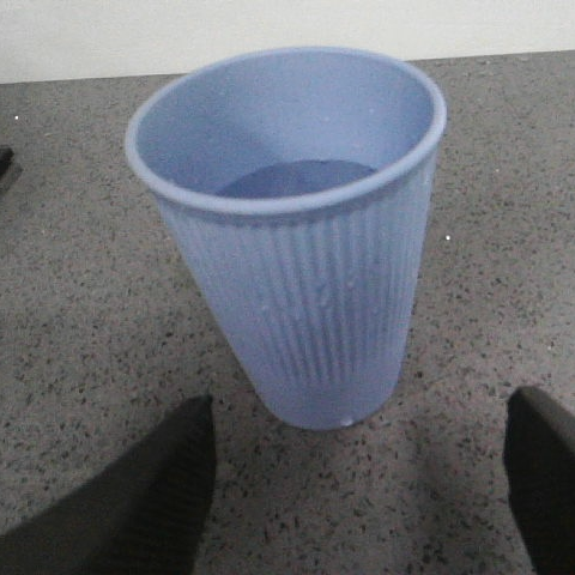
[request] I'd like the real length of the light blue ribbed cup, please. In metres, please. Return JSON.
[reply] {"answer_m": 0.103}
